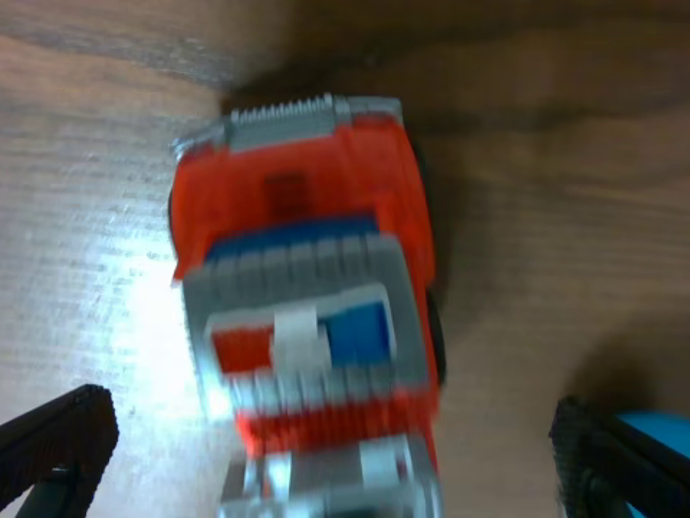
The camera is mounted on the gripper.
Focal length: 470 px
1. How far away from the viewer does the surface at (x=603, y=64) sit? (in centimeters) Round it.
13
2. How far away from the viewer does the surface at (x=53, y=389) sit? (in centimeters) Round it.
16
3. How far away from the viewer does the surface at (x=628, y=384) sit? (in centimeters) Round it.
17
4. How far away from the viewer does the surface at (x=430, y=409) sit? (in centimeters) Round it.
9
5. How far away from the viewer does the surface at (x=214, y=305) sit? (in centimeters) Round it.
8
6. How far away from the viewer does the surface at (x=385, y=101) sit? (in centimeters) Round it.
13
